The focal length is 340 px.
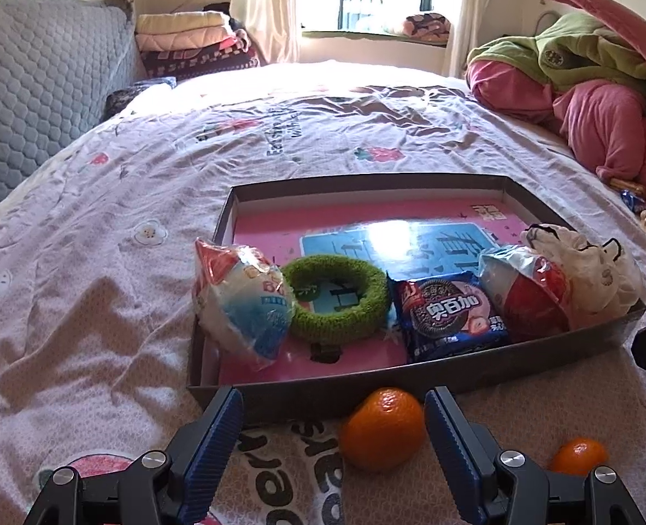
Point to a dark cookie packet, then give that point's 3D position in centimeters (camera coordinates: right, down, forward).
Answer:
[451, 316], at (6.9, 2.8, 17.1)

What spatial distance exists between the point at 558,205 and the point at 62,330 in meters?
0.526

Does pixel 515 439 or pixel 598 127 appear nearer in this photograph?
pixel 515 439

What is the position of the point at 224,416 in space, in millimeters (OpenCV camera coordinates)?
(-31, 47, 94)

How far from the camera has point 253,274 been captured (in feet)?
0.536

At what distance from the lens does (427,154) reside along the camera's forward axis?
0.471 m

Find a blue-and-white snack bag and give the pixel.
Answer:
(244, 305)

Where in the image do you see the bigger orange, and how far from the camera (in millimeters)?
(382, 429), 121 millimeters

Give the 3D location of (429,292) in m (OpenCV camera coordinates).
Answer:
(0.060, 0.016, 0.182)

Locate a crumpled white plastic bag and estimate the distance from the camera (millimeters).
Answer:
[587, 269], 157 millimeters

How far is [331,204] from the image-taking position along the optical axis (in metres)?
0.332

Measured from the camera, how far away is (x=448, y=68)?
2499 mm

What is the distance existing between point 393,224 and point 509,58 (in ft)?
2.993

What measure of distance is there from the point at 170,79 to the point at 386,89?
1.006 m

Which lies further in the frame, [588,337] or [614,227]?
[614,227]

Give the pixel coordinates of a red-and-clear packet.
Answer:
[528,289]

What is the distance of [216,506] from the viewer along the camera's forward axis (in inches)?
4.45

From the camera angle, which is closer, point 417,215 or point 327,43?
point 417,215

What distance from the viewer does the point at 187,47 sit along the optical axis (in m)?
1.416

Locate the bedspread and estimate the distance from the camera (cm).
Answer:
(68, 278), 23.4 cm

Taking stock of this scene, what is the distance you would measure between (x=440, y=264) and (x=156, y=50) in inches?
73.65

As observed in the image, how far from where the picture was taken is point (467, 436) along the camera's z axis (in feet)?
0.254

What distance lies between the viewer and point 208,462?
0.076 metres
